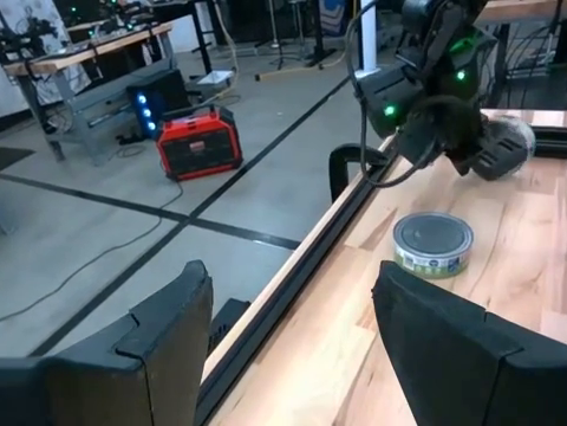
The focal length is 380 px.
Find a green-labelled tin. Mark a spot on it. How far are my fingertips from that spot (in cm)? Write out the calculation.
Where the fingertips would meet: pixel (292, 284), depth ≈ 11.0 cm
Green-labelled tin: pixel (432, 234), depth ≈ 44.2 cm
Ahead = object depth - fingertip depth = 44.2 - 11.0 = 33.2 cm
Right of the fingertips ≈ 19.4 cm
Down from the fingertips ≈ 0.2 cm
Total distance = sqrt(ahead^2 + right^2 + down^2) = sqrt(33.2^2 + 19.4^2 + 0.2^2) = 38.5 cm
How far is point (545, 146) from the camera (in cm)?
58.5
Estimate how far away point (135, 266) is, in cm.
197.5
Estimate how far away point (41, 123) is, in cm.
328.1
